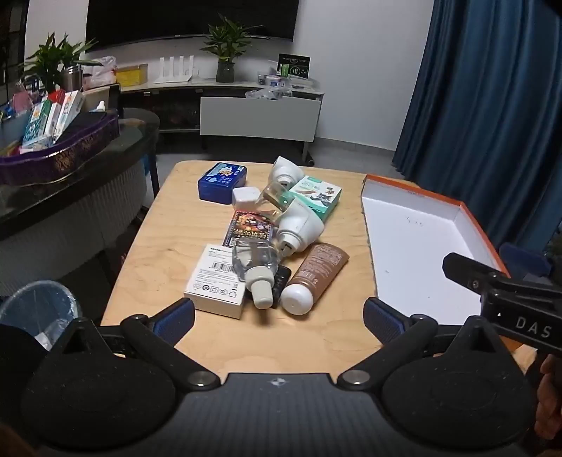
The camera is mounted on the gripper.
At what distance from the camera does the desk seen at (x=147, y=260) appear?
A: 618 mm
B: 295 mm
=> B
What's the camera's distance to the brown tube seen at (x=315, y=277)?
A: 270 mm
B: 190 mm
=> A
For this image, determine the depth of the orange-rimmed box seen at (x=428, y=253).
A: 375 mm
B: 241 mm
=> A
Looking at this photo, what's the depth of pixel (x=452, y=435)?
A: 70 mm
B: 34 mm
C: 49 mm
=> B
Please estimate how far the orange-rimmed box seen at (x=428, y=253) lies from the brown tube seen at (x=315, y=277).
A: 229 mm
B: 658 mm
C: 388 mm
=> A
